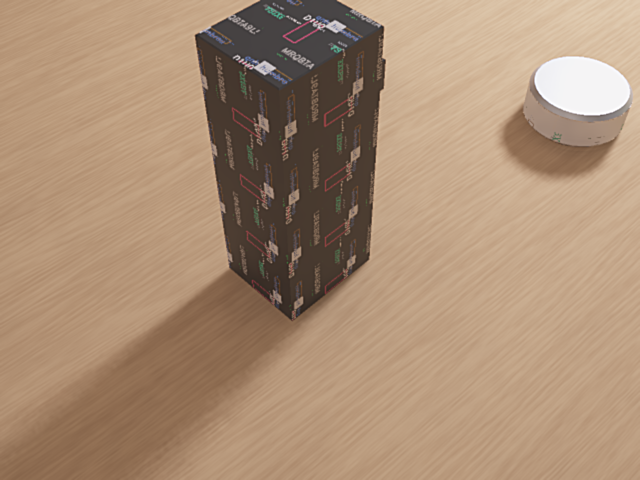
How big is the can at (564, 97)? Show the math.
Real size ~ 8.2 cm
Edge pixels: (528, 85), (625, 118)
Size in the image = sqrt((625 - 528)**2 + (118 - 85)**2) = 102 px
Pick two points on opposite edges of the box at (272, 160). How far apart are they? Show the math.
Real size ~ 10.2 cm
Edge pixels: (213, 160), (375, 160)
Size in the image = 375 - 213 = 162 px
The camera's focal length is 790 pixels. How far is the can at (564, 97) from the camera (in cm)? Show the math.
Depth = focal length * real size / size in the image = 790 * 8.2 / 102 = 63.5 cm
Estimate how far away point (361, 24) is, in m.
0.427
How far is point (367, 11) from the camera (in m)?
0.790
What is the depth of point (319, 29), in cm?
42.4
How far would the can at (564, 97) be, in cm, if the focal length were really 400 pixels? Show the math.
Depth = focal length * real size / size in the image = 400 * 8.2 / 102 = 32.2 cm
